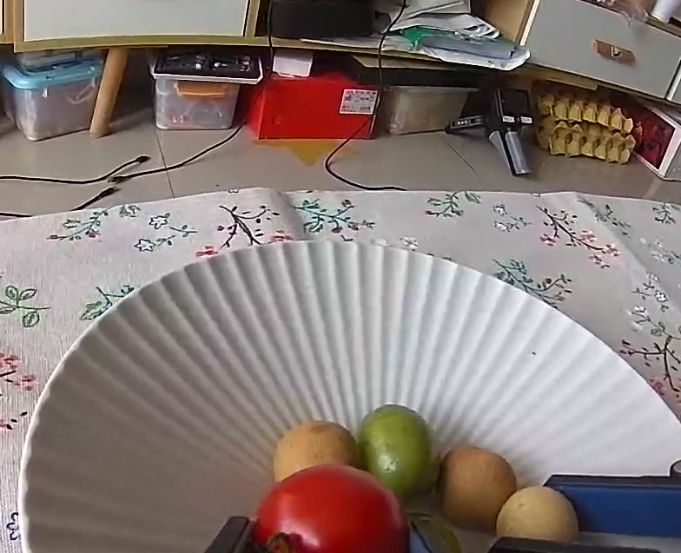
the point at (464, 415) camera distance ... 22.4cm
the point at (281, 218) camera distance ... 31.7cm
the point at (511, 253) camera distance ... 34.7cm
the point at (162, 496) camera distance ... 16.2cm
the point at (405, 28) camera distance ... 111.2cm
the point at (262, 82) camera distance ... 111.5cm
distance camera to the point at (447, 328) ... 24.2cm
